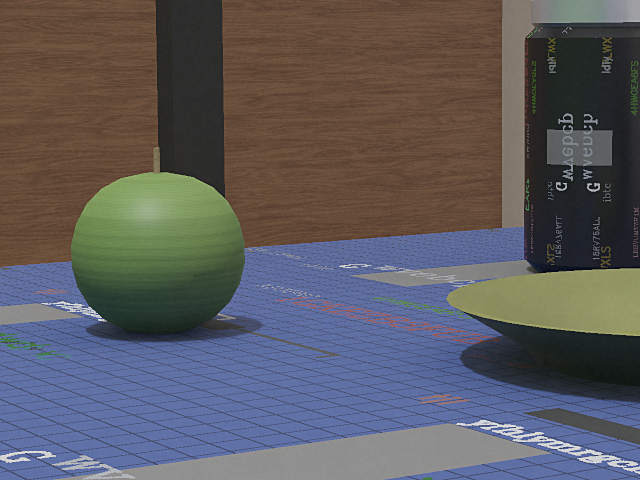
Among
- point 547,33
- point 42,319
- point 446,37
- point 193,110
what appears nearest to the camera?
point 42,319

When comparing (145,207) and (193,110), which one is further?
(193,110)

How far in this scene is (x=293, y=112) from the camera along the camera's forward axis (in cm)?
469.6

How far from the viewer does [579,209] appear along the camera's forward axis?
35.13 inches

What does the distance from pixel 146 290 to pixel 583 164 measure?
264 mm

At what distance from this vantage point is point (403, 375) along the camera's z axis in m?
0.650

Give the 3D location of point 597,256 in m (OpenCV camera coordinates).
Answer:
(0.131, 0.008, 0.892)

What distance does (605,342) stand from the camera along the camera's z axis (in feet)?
1.967

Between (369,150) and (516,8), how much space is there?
60.2cm

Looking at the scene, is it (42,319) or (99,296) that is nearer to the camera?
(99,296)

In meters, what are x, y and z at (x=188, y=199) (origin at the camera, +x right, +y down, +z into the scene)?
(-0.050, -0.015, 0.723)

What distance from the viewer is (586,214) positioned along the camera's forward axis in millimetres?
891

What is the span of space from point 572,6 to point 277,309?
0.692 ft

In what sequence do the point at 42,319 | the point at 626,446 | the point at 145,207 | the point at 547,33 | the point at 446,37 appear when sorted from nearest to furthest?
1. the point at 626,446
2. the point at 145,207
3. the point at 42,319
4. the point at 547,33
5. the point at 446,37

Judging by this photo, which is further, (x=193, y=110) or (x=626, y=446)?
(x=193, y=110)

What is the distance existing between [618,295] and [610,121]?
0.169 meters

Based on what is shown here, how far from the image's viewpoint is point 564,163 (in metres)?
0.894

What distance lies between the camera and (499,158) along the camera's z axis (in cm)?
516.2

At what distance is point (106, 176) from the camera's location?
14.314ft

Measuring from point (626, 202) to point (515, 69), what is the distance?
13.954 feet

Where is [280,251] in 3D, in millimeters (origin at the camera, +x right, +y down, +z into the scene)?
(-21, 6, 1021)

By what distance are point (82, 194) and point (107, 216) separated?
3.637 metres

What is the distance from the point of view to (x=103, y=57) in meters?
4.332
